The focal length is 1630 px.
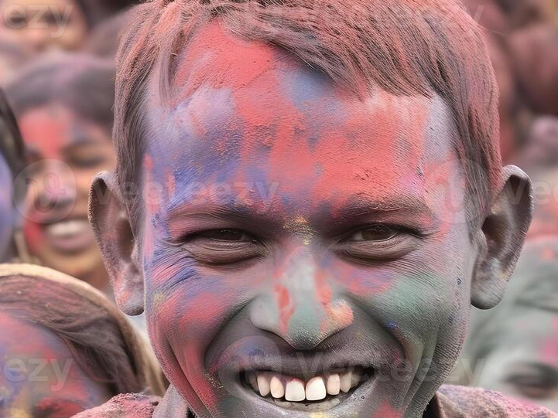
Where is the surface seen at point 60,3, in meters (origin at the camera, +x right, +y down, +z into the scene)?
(-1.15, -1.09, 8.63)

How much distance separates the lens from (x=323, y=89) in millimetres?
2350

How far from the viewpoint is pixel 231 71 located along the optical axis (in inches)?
93.7

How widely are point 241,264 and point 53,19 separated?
6380 mm

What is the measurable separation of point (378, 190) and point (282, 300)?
213 mm

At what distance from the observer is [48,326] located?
13.0 feet

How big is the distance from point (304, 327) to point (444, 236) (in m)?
0.31

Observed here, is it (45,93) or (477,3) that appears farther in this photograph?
(477,3)

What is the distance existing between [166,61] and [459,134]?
461 millimetres

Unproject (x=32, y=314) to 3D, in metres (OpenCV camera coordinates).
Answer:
(-0.60, 0.26, 3.99)

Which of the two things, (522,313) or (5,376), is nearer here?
(5,376)

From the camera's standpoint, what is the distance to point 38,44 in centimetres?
840

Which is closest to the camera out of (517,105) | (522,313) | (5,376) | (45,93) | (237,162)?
(237,162)

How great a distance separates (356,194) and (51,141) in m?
4.38

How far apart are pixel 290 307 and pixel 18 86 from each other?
4610 mm

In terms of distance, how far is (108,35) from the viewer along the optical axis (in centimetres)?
810

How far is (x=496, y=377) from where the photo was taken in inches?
201

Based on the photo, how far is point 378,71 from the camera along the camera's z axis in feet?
7.81

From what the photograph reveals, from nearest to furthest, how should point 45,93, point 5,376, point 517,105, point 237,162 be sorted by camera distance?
point 237,162
point 5,376
point 45,93
point 517,105

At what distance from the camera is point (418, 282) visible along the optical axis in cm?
239

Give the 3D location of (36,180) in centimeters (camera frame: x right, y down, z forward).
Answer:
(-96, -11, 646)

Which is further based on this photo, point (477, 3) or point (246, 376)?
point (477, 3)

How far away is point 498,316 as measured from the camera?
531 centimetres
